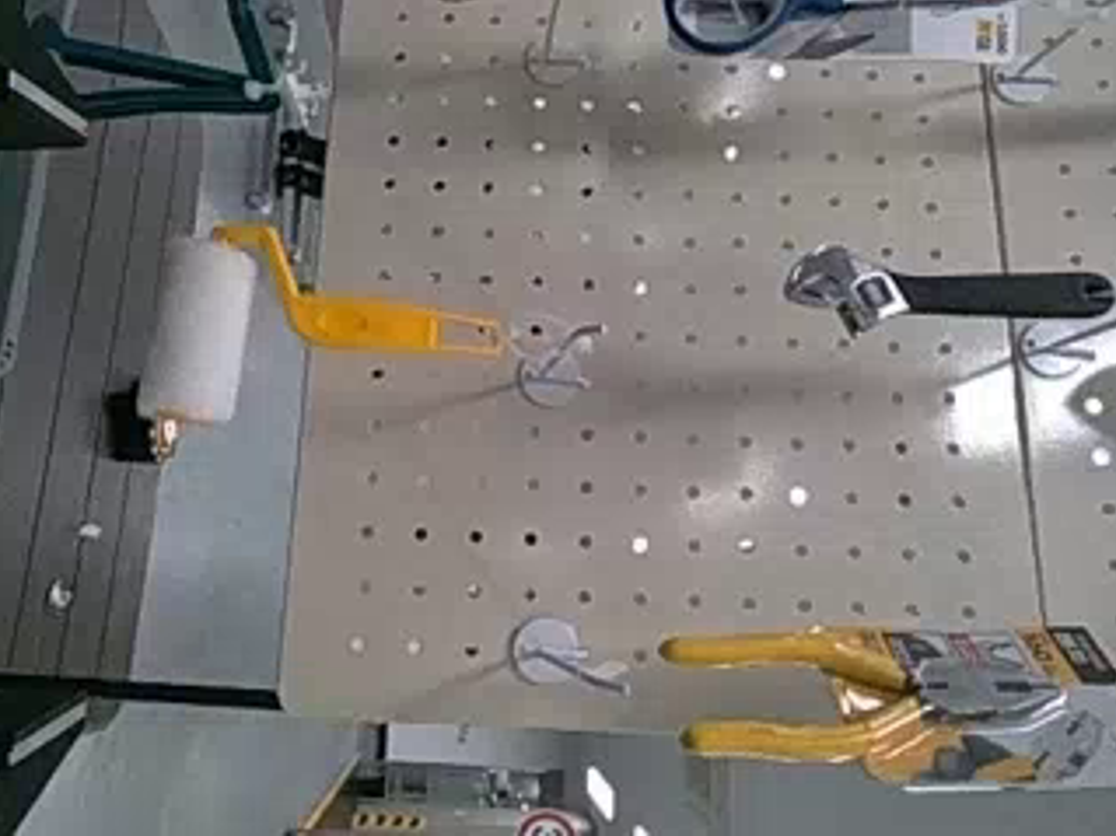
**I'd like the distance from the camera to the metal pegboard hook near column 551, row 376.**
41.9 centimetres.

